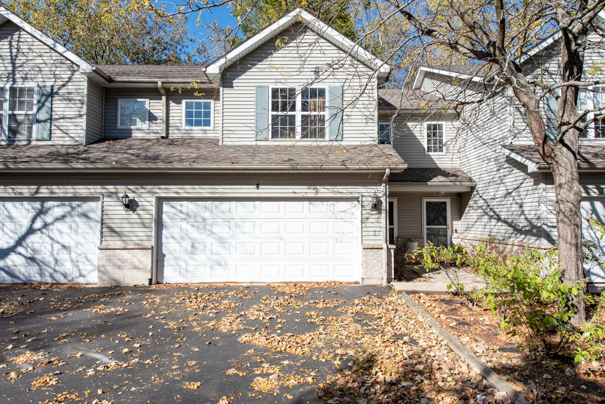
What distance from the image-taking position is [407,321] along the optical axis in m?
6.46

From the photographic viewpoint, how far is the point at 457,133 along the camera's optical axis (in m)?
7.70

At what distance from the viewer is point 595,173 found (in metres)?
9.77

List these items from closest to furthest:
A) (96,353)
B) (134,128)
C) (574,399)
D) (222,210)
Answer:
(574,399) < (96,353) < (222,210) < (134,128)

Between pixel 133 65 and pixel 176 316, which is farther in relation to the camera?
pixel 133 65

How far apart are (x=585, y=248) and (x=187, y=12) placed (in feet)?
35.3

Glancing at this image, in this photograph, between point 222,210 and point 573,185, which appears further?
point 222,210

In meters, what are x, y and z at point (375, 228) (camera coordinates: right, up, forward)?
(1.96, -0.70, 9.66)

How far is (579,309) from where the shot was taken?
19.0 feet

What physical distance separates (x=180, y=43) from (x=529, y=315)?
26090 mm

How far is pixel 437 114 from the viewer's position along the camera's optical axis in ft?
43.1

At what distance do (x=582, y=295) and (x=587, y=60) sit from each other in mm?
9667

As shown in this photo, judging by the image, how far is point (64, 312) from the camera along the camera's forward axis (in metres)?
7.16

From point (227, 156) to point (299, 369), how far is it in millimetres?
6441

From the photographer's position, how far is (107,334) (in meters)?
5.95

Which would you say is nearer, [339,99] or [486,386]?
[486,386]

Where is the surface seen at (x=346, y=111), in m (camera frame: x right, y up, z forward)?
(1.27, 2.62, 10.51)

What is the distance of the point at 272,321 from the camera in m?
6.59

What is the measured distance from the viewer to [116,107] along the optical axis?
39.3 ft

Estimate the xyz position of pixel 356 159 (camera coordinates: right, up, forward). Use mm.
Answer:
(1453, 1127, 9678)

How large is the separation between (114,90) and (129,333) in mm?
9059

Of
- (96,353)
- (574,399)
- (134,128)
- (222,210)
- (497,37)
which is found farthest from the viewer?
(134,128)

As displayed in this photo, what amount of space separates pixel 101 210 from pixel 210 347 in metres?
6.06
